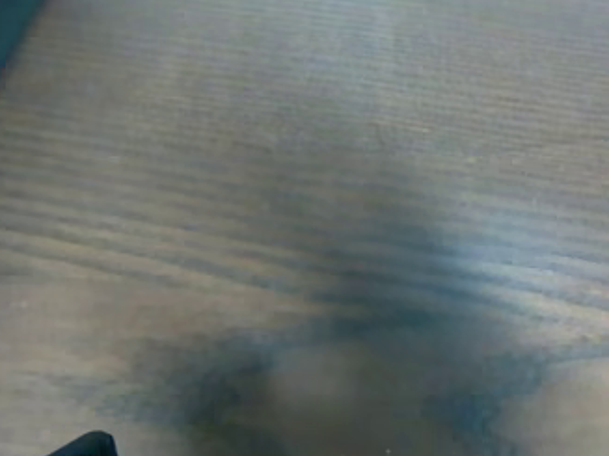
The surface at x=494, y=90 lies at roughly 10 inches from the camera.
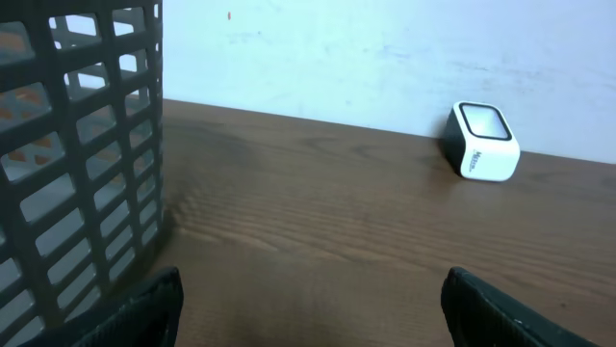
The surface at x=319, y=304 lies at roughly 11 inches from the camera.
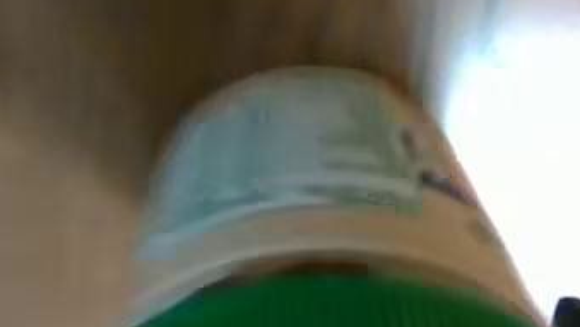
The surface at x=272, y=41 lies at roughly 4 inches from the camera.
